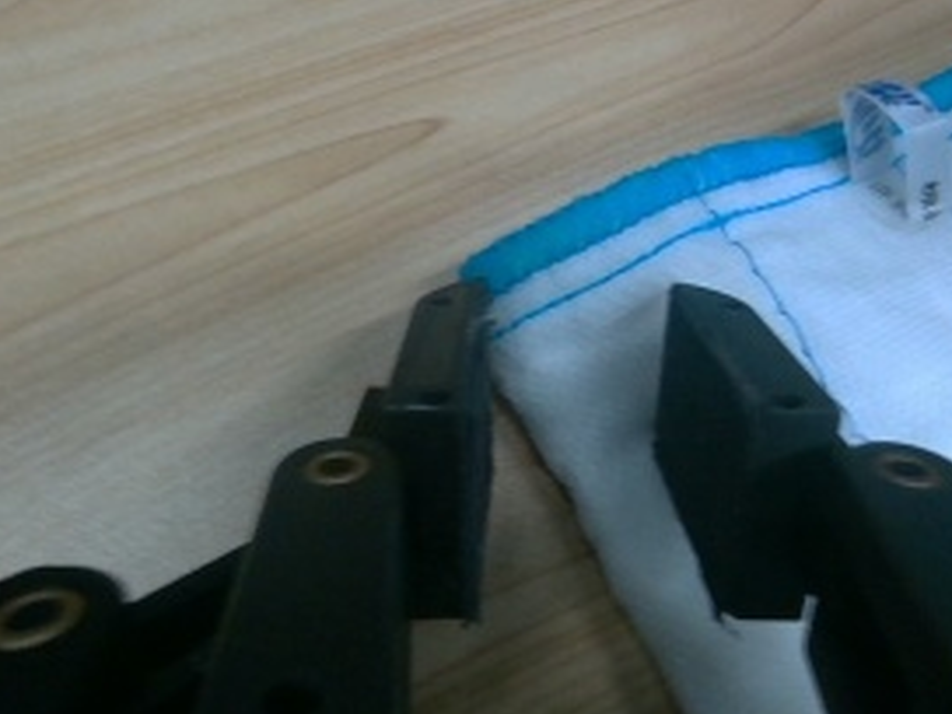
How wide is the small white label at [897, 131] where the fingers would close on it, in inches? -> Looks like 0.5 inches.
